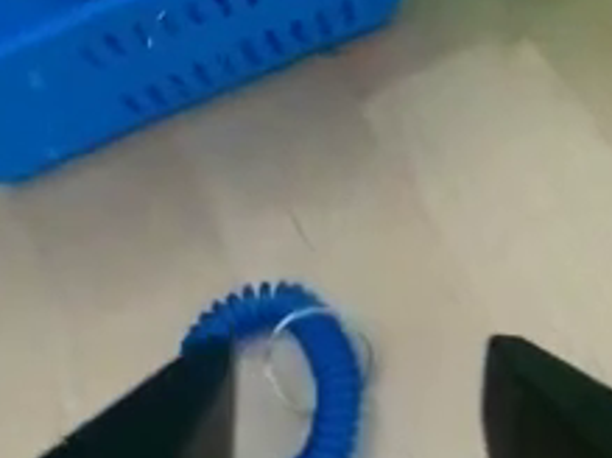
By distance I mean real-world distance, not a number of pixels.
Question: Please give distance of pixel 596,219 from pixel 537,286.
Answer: Around 21 mm.

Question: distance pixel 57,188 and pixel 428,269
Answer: Around 110 mm.

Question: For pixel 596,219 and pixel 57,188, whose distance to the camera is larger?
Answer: Pixel 57,188.

